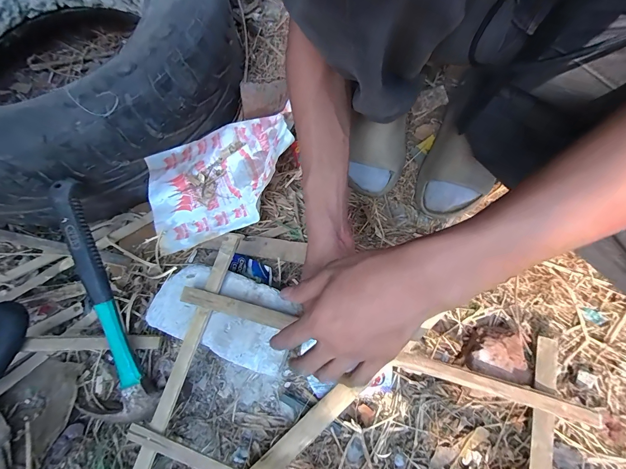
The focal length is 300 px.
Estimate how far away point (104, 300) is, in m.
0.390
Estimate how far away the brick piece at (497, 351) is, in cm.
39.0
